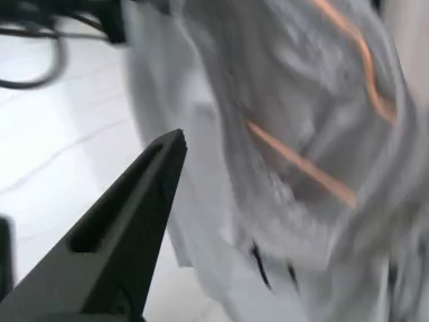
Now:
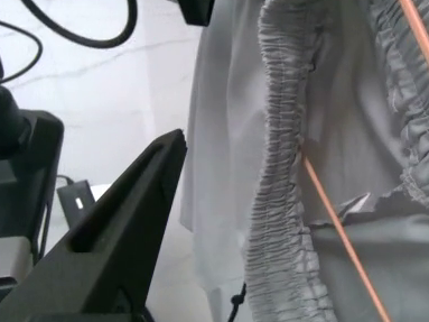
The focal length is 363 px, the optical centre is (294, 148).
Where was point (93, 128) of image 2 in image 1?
[47, 234]
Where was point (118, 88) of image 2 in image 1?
[63, 186]
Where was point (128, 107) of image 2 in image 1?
[79, 202]
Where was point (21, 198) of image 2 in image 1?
out of view
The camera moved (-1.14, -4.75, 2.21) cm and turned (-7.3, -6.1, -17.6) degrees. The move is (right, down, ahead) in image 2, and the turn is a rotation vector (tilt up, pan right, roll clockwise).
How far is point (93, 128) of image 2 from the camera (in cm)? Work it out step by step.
Match in image 1: (47, 234)
Lens distortion: too large to triangulate
Depth ~ 142.8 cm
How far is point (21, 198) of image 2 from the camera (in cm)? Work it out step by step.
Match in image 1: out of view, so can't triangulate
Depth ~ 43.1 cm
